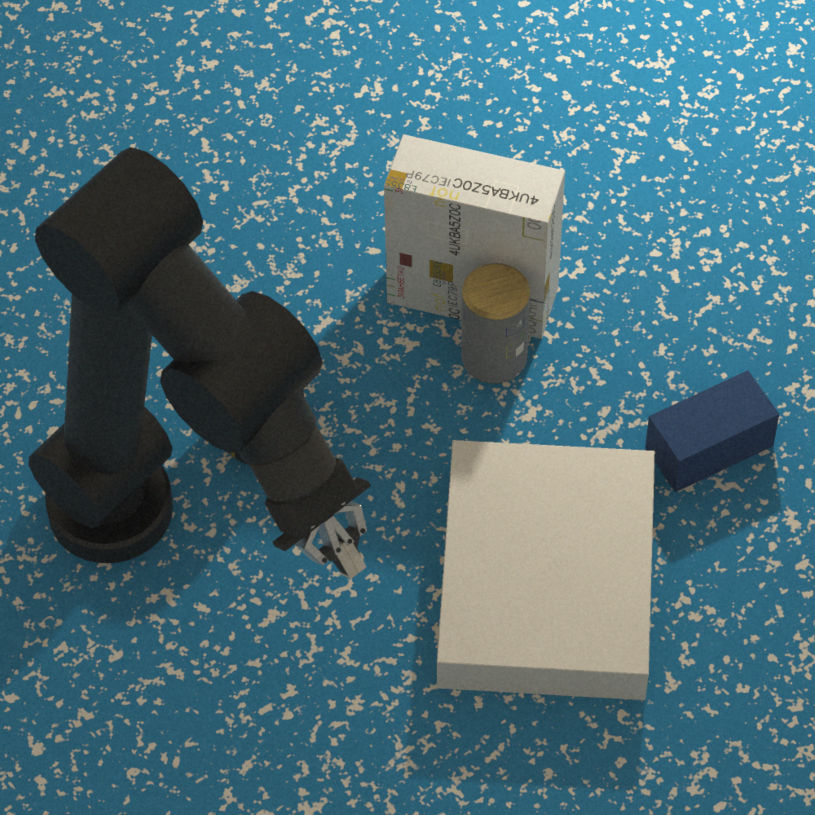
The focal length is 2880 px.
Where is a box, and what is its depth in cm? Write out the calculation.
Position in the image: (469, 226)
Endpoints: (384, 216), (559, 256)
Size in the image = sqrt((559 - 384)^2 + (256 - 216)^2) = 180 px
Physical size: about 18.1 cm
Distance from the camera = focal length * physical size / size in the image = 2880 * 18.1 / 180 = 289.6 cm
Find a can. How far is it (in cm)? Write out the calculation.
Position in the image: (495, 323)
Endpoints: (461, 322), (528, 324)
Size in the image = sqrt((528 - 461)^2 + (324 - 322)^2) = 67 px
Physical size: about 6.5 cm
Distance from the camera = focal length * physical size / size in the image = 2880 * 6.5 / 67 = 279.4 cm
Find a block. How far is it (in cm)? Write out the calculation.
Position in the image: (711, 430)
Endpoints: (654, 457), (771, 402)
Size in the image = sqrt((771 - 654)^2 + (457 - 402)^2) = 129 px
Physical size: about 12.5 cm
Distance from the camera = focal length * physical size / size in the image = 2880 * 12.5 / 129 = 279.1 cm
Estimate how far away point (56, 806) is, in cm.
263.4
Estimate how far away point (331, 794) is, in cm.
263.8
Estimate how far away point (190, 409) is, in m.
2.392
